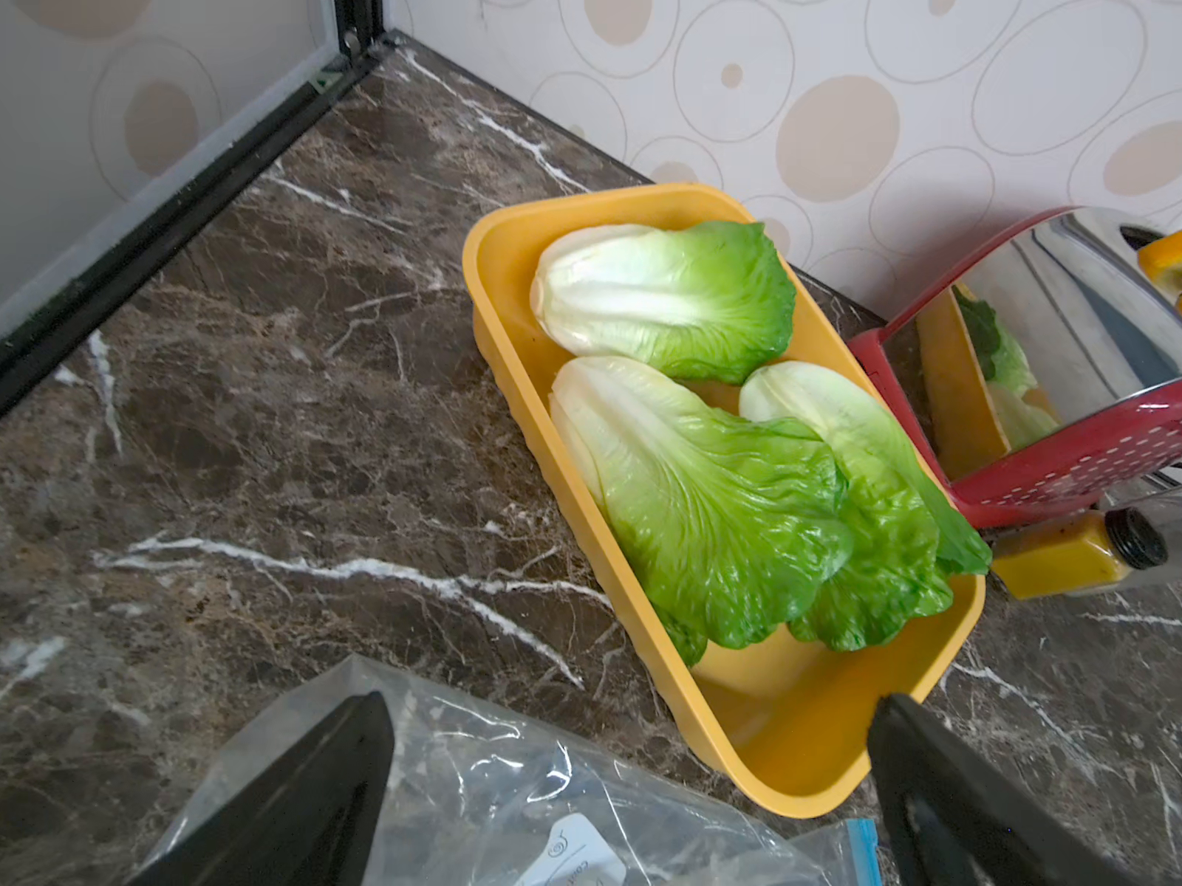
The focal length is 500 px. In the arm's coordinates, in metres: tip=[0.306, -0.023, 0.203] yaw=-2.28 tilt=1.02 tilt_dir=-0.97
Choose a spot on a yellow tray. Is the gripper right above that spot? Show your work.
Yellow tray: pixel (771, 706)
Going straight down, the gripper lands at: (480, 727)
Error right in the image: about 0.175 m
Error up in the image: about 0.010 m
Image right, in the arm's axes = (cos(yaw), sin(yaw)) = (cos(-2.28), sin(-2.28)) = (-0.651, -0.759)
Image up, in the arm's axes = (-sin(yaw), cos(yaw)) = (0.759, -0.651)
Move = error right * image right + error up * image up = 0.175 * (-0.651, -0.759) + 0.010 * (0.759, -0.651) = (-0.106, -0.139) m
Target = tip + move = (0.306, -0.023) + (-0.106, -0.139) = (0.200, -0.162) m
Distance to move = sqrt((-0.106)^2 + (-0.139)^2) = 0.175 m
Lined up (within 0.02 m)? 0.175 >= 0.02, so no
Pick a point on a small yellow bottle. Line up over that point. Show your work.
Small yellow bottle: pixel (1086, 548)
Going straight down, the gripper lands at: (480, 727)
Error right in the image: about 0.422 m
Error up in the image: about 0.110 m
Image right, in the arm's axes = (cos(yaw), sin(yaw)) = (cos(-2.28), sin(-2.28)) = (-0.651, -0.759)
Image up, in the arm's axes = (-sin(yaw), cos(yaw)) = (0.759, -0.651)
Move = error right * image right + error up * image up = 0.422 * (-0.651, -0.759) + 0.110 * (0.759, -0.651) = (-0.191, -0.392) m
Target = tip + move = (0.306, -0.023) + (-0.191, -0.392) = (0.115, -0.415) m
Distance to move = sqrt((-0.191)^2 + (-0.392)^2) = 0.436 m
Already lined up (within 0.02 m)? 0.436 >= 0.02, so no
